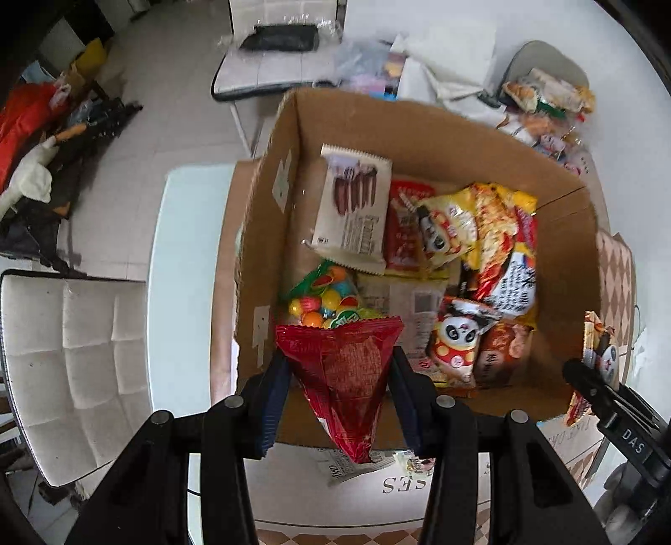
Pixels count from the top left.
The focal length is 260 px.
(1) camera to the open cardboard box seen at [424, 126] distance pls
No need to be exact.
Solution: approx. 18 cm
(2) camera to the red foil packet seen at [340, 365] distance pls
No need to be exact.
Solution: approx. 10 cm
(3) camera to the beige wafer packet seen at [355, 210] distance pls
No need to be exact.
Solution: approx. 23 cm
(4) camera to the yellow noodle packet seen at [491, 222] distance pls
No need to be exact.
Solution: approx. 23 cm
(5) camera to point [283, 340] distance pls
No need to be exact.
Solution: approx. 11 cm
